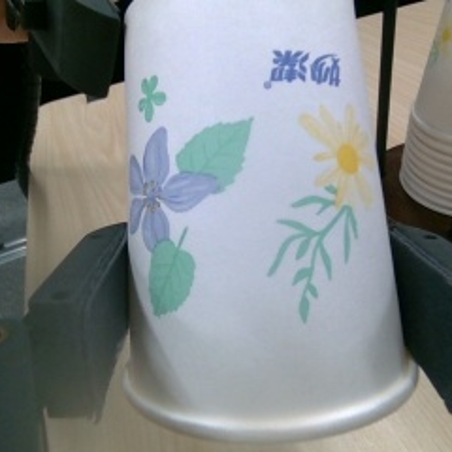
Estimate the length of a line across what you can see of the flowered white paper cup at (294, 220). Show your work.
True span ≈ 4.4 cm
Edge pixels: (130, 220), (385, 220)
Span in pixels = 385 − 130 = 255 px
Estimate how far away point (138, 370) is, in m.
0.070
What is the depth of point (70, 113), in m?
0.427
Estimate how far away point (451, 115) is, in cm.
19.5
